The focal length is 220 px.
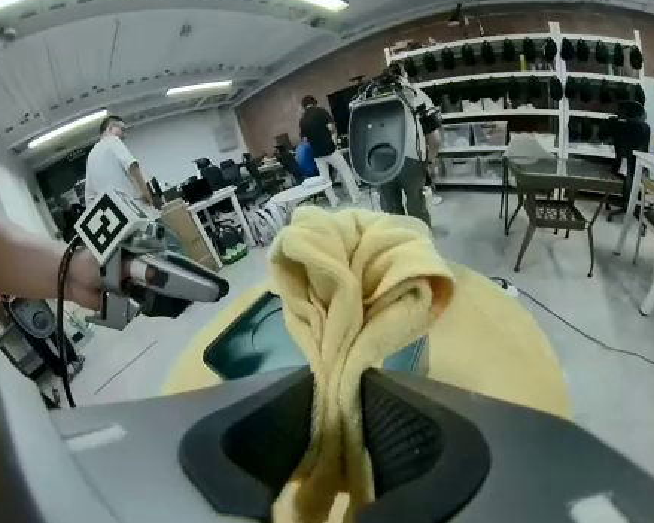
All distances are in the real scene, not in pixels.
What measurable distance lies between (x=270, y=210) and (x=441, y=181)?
2451 millimetres

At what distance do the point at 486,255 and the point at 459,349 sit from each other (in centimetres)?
164.2

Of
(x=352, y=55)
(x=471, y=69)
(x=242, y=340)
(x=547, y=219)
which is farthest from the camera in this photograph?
(x=352, y=55)

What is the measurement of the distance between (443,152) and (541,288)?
2289 millimetres

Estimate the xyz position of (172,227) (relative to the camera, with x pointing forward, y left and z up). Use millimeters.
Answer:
(2066, 1603, 343)

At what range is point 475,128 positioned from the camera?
2.15 meters

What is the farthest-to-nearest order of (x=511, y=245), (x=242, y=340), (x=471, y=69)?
1. (x=471, y=69)
2. (x=511, y=245)
3. (x=242, y=340)

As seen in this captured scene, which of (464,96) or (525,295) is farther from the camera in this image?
(464,96)

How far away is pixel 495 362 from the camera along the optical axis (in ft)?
0.73

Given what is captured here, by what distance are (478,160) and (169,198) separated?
3.99 meters

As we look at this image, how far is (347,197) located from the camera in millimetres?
3792

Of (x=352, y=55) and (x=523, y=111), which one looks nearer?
(x=523, y=111)

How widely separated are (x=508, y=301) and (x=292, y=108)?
522.8 centimetres

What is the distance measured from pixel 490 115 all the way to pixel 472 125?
10.23 inches

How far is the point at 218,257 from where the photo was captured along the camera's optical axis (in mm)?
2519

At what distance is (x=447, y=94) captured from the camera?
2.13 metres

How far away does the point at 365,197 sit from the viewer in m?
3.56

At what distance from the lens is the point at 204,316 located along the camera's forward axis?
183.0 centimetres

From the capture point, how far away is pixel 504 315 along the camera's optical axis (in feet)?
0.88

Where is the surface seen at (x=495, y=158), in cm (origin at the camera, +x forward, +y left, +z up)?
(218.2, -206.2, 126.9)

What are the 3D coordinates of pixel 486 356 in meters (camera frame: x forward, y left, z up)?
(0.233, -0.200, -0.123)

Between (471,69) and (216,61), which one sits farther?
(216,61)

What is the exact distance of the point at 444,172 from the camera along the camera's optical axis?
272.2 centimetres
